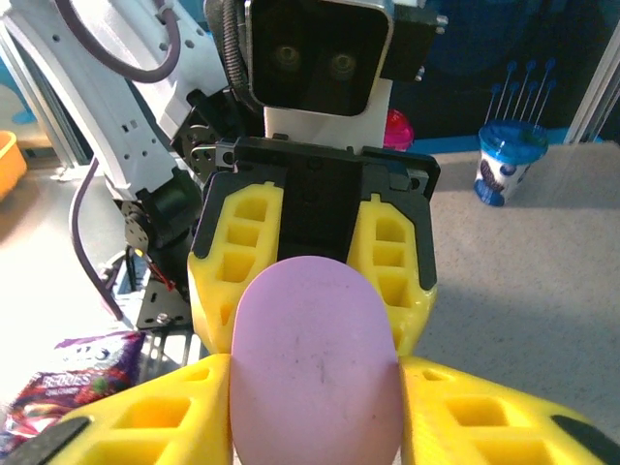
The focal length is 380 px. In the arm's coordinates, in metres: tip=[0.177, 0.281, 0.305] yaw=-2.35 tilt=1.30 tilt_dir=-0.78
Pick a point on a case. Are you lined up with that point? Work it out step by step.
Case: pixel (315, 373)
Going straight down, the gripper lands at: (317, 377)
Error right in the picture ≈ -0.001 m
Error up in the picture ≈ -0.002 m
Picture right, in the arm's axes = (cos(yaw), sin(yaw)) = (cos(-2.35), sin(-2.35)) = (-0.703, -0.711)
Picture up, in the arm's axes = (-sin(yaw), cos(yaw)) = (0.711, -0.703)
Move = error right × picture right + error up × picture up = -0.001 × (-0.703, -0.711) + (-0.002) × (0.711, -0.703) = (-0.001, 0.002) m
New position = tip + move = (0.177, 0.281) + (-0.001, 0.002) = (0.176, 0.283) m
Distance to move = √((-0.001)² + 0.002²) = 0.002 m
Lined up (within 0.02 m)? 0.002 < 0.02, so yes
